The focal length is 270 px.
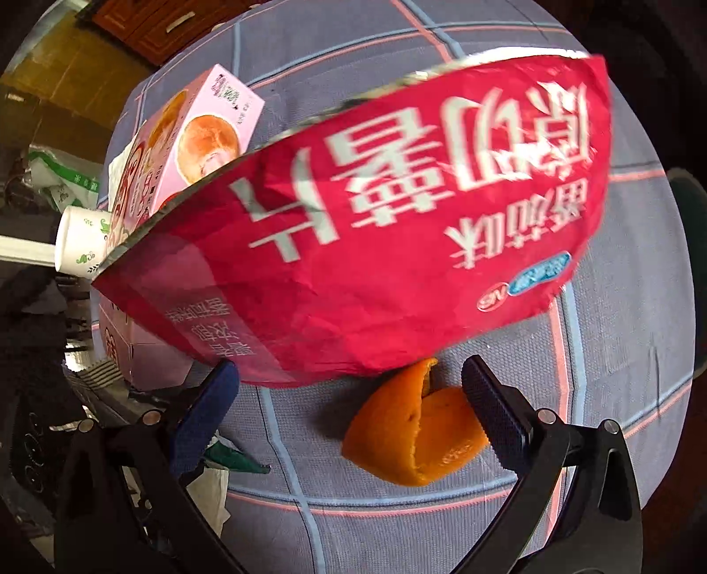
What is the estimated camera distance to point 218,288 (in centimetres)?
6.7

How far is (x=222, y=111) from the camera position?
0.380ft

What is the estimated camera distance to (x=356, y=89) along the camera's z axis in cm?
13.9

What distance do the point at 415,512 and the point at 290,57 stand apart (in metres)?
0.324

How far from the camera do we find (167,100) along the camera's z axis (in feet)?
0.657

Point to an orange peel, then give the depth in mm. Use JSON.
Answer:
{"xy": [420, 436], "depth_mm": 91}

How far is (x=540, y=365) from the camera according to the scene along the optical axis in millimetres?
106

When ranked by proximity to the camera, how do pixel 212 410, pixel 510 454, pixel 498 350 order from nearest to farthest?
1. pixel 510 454
2. pixel 212 410
3. pixel 498 350

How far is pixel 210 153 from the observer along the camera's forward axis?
0.386 feet

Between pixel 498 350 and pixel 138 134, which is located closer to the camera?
pixel 498 350

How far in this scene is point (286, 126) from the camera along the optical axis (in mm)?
148

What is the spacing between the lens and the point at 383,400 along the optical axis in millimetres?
103

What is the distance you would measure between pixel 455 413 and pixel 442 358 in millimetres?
29

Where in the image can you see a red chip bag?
(376, 247)

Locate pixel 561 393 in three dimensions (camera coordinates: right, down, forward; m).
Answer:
(0.107, 0.054, 0.101)

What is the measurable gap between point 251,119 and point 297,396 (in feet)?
0.526

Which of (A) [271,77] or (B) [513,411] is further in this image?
(A) [271,77]

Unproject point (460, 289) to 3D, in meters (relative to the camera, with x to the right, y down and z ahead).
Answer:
(0.032, 0.001, 0.075)

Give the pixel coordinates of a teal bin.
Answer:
(695, 213)

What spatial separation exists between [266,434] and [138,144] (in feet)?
0.701
